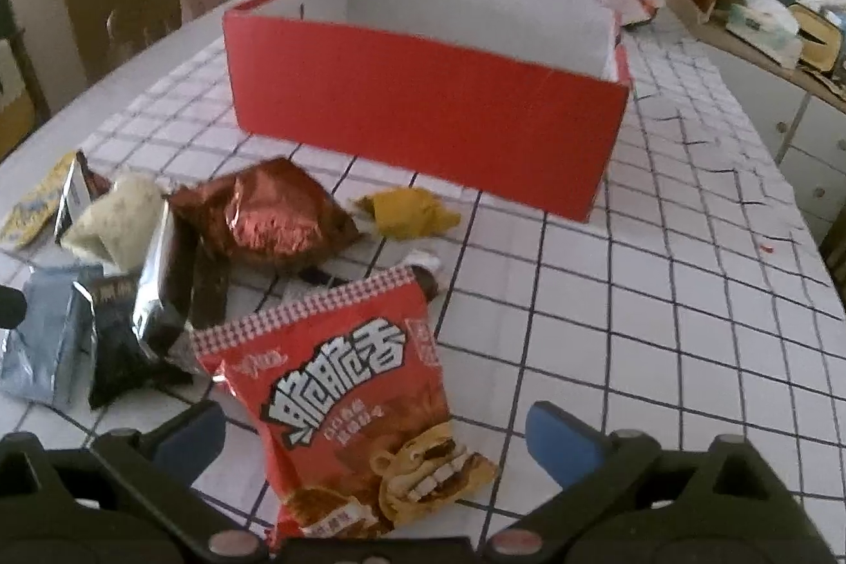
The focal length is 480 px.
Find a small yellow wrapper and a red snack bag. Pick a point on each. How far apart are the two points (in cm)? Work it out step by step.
Small yellow wrapper: pixel (411, 213), depth ~ 27.8 cm
Red snack bag: pixel (356, 403), depth ~ 17.8 cm
Offset across the image ~ 9.2 cm
Depth offset = 27.8 - 17.8 = 10.0 cm
Distance = sqrt(offset across the image**2 + depth offset**2) = sqrt(9.2**2 + 10.0**2) = 13.6 cm
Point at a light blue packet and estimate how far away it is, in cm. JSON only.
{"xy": [50, 338], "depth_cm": 21.8}
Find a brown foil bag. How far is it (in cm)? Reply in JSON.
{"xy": [266, 216], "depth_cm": 23.0}
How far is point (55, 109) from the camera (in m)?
1.75
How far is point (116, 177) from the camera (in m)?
0.34
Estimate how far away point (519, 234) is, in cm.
29.7
